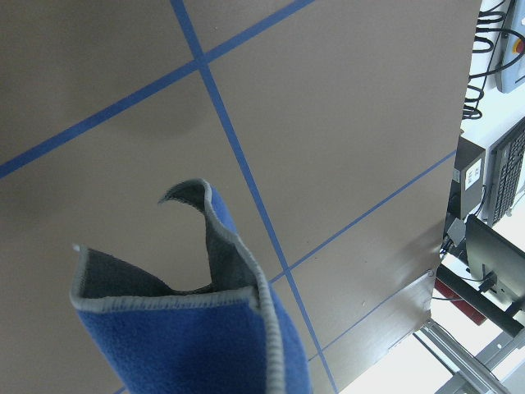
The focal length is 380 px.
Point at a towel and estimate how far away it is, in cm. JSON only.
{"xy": [223, 336], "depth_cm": 15.4}
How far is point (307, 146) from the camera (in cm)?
49.7
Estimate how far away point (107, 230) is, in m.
0.404
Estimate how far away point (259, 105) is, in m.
0.419
